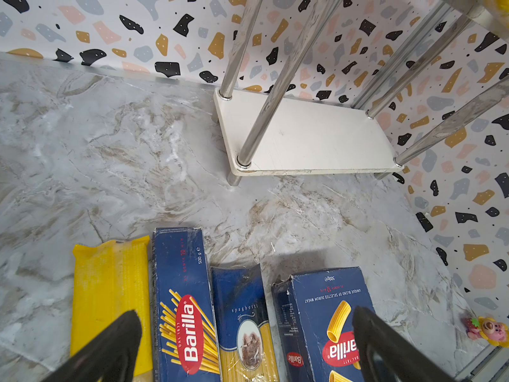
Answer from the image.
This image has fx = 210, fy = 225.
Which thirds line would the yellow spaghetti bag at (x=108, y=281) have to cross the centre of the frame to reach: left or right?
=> right
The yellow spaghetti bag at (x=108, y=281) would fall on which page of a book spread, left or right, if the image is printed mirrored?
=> right
